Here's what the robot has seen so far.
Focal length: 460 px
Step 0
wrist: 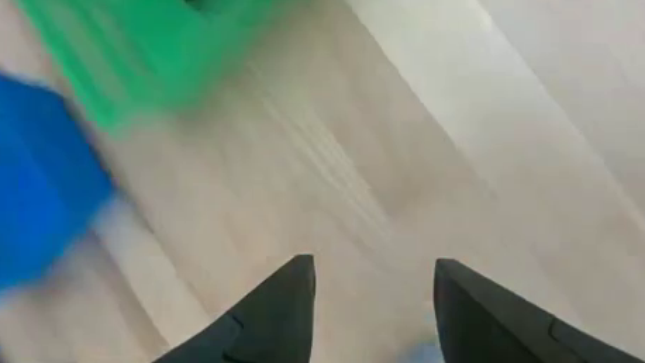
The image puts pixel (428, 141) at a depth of 22 centimeters.
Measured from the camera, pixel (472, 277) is 9 centimeters away.
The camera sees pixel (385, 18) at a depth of 22 centimeters.
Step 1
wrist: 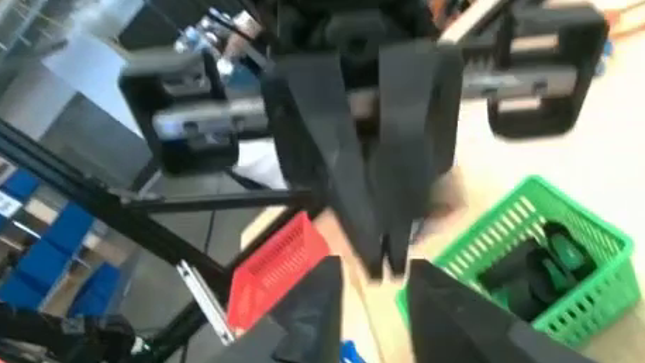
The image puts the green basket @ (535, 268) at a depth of 33 centimeters.
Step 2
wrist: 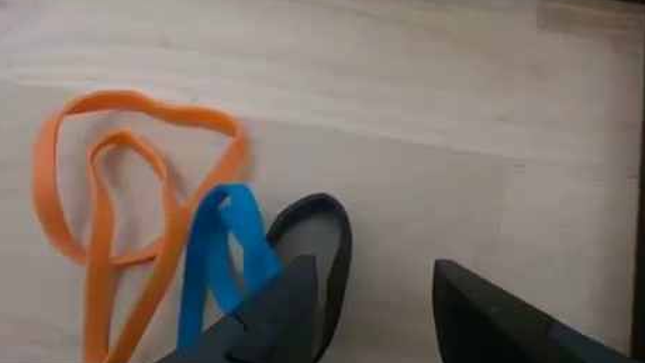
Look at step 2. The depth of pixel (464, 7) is 15 centimeters.
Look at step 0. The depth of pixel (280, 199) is 26 centimeters.
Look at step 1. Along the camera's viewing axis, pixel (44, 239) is 362 centimeters out.
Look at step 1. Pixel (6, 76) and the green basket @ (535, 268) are 516 centimeters apart.
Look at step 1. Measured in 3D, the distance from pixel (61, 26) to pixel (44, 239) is 202 centimeters.
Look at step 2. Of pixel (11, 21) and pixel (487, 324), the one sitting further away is pixel (11, 21).
